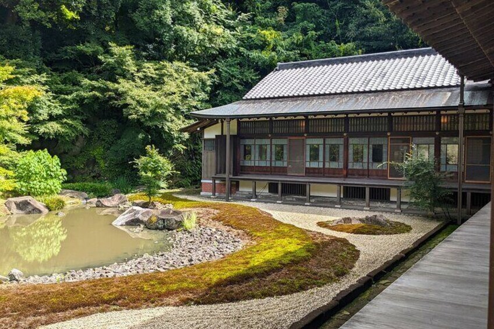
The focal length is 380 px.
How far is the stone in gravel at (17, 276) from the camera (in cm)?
723.0
